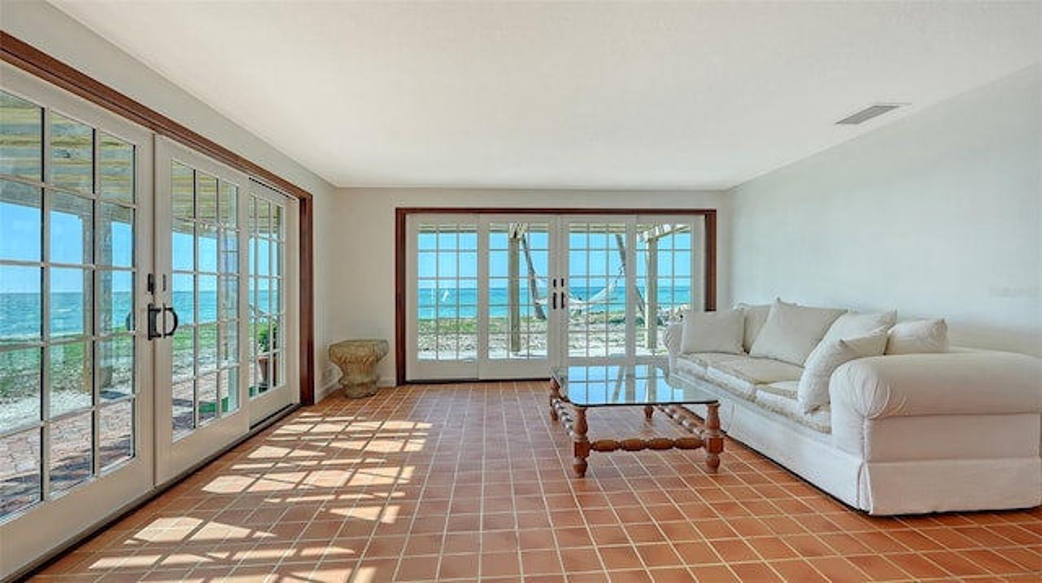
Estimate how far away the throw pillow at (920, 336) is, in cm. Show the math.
Endpoints: (887, 339), (948, 336)
True span ≈ 32.3 cm
Apparent span = sqrt((948 - 887)^2 + (339 - 336)^2) = 61 px
Focal length ≈ 490 px
Distance = focal length * true span / apparent span = 490 * 32.3 / 61 = 259.5 cm
